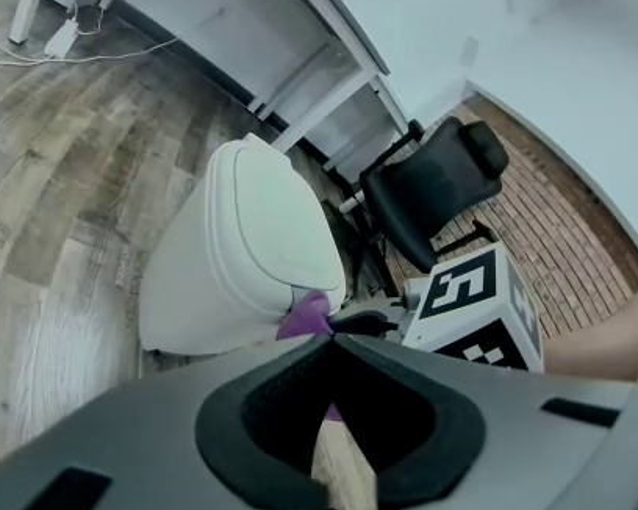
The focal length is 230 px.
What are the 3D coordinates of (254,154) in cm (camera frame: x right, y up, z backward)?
(-9.9, 15.0, -33.0)

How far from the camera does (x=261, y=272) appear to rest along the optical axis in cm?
23.1

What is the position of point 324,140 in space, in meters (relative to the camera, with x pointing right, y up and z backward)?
(0.040, 0.913, -1.740)

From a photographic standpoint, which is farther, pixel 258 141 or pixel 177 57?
pixel 177 57

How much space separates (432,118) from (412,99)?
277mm

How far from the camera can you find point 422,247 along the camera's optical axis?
0.955 m

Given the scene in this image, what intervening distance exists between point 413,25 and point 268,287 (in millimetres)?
1800

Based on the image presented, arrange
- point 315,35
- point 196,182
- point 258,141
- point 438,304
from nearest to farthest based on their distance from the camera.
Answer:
1. point 438,304
2. point 258,141
3. point 196,182
4. point 315,35

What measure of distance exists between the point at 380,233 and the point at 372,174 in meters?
0.319

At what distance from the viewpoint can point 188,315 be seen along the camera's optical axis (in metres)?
0.283

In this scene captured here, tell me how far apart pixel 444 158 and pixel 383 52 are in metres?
0.830

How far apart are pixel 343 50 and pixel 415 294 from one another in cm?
127.1

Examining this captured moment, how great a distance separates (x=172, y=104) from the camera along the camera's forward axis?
0.806m

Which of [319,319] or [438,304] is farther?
[319,319]

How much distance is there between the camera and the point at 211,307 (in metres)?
0.246

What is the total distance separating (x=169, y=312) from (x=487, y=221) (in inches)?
61.10

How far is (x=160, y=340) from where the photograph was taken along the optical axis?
1.188 ft

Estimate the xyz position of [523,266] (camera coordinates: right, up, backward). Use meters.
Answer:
(1.107, -0.099, -1.056)

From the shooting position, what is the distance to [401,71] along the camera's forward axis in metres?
1.282

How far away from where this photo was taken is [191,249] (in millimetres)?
267

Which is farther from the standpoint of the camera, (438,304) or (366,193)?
(366,193)

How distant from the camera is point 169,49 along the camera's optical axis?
922mm

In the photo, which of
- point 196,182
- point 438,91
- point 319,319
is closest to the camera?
point 319,319
